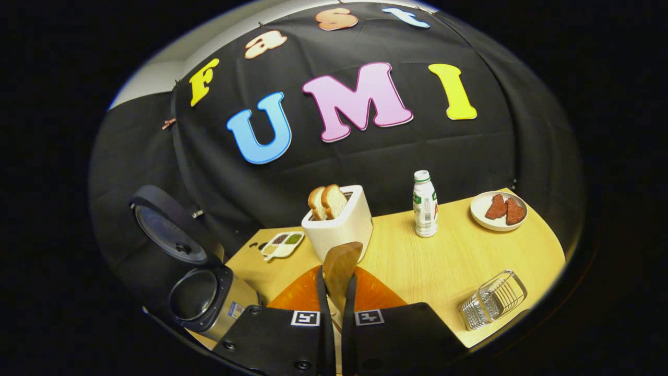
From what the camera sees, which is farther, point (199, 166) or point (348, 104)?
point (199, 166)

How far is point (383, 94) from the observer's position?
0.515 meters

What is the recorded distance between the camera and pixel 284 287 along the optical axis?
37.1 cm

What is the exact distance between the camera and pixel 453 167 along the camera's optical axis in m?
0.572

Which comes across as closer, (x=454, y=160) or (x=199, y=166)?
(x=454, y=160)

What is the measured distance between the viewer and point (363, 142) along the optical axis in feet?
1.980

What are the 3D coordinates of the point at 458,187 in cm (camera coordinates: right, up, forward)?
(52.6, 2.4, 59.5)

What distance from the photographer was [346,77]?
0.504 meters

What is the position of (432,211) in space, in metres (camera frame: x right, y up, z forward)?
(0.236, -0.055, 0.371)

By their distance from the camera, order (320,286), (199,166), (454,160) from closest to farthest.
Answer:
(320,286) < (454,160) < (199,166)

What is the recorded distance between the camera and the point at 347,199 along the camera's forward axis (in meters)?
0.473

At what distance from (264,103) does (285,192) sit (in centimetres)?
46.0

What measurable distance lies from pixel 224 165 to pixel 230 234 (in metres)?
0.420

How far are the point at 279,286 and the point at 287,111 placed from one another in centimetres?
69.4

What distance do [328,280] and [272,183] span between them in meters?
0.696

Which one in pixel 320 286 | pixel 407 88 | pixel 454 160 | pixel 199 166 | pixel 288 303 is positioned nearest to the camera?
pixel 288 303

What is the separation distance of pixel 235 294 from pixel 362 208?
403mm

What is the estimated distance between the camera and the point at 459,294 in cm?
19.7

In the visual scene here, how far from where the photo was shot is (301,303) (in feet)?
0.226

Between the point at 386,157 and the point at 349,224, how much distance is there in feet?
1.213

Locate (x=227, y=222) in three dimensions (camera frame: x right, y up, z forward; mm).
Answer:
(-572, -177, 734)

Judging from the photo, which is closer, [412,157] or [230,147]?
[412,157]

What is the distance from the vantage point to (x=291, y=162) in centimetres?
67.4
